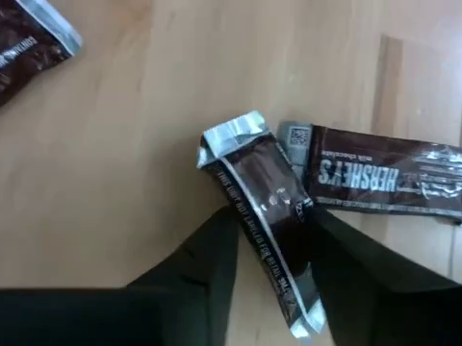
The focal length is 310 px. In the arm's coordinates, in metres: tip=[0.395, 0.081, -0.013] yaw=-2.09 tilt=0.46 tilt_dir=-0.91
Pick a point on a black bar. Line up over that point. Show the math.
Black bar: at (260, 208)
Spot straight below the gripper: (279, 224)
Gap right in the image ≈ -0.012 m
Gap up in the image ≈ 0.007 m
Image right, in the arm's axes = (cos(yaw), sin(yaw)) = (cos(-2.09), sin(-2.09)) = (-0.496, -0.868)
Image up, in the arm's axes = (-sin(yaw), cos(yaw)) = (0.868, -0.496)
Move = gap right · image right + gap up · image up = -0.012 · (-0.496, -0.868) + 0.007 · (0.868, -0.496) = (0.012, 0.007) m
Goal = tip + move = (0.395, 0.081) + (0.012, 0.007) = (0.407, 0.088) m
Distance to move = √(0.012² + 0.007²) = 0.014 m
Lined up already (within 0.02 m)? 0.014 < 0.02, so yes
